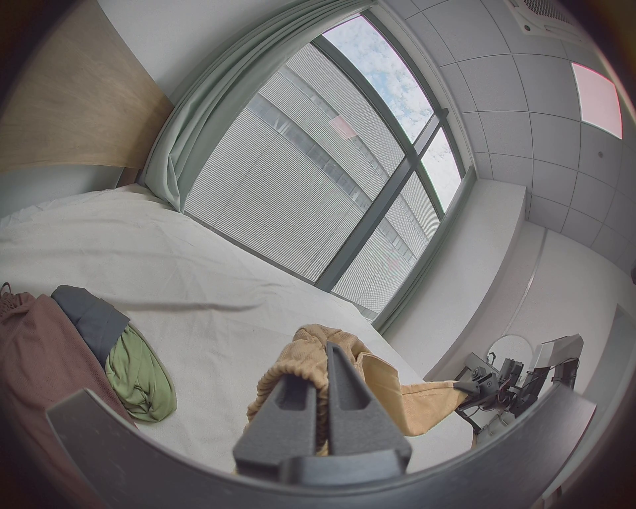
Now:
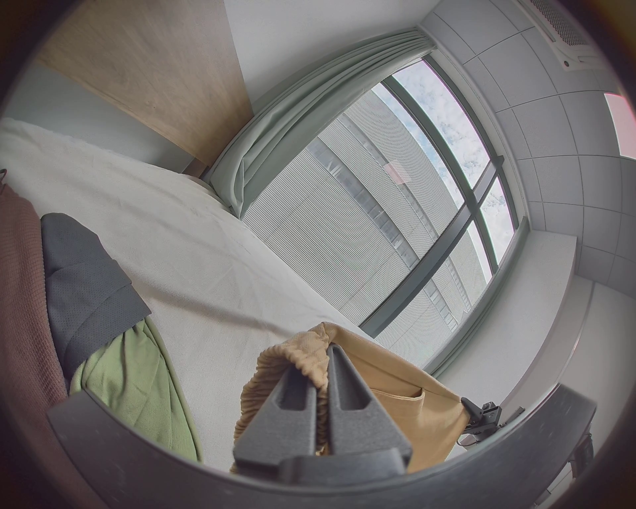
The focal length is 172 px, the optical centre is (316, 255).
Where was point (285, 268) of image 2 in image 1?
[231, 248]
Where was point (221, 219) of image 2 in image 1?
[161, 221]
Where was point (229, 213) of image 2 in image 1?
[169, 210]
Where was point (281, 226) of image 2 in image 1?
[221, 208]
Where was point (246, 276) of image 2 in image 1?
[190, 269]
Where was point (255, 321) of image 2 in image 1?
[200, 304]
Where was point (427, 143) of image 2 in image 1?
[362, 101]
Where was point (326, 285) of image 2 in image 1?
[275, 253]
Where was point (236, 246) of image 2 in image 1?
[179, 244]
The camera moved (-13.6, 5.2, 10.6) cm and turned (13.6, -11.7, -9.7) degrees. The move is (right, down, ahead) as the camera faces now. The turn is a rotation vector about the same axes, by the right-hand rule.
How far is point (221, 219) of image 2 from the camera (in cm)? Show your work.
In image 1: (161, 221)
Lens distortion: too large to triangulate
Estimated depth ~ 64.0 cm
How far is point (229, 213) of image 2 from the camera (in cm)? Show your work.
In image 1: (169, 210)
Lens distortion: too large to triangulate
Estimated depth ~ 81.2 cm
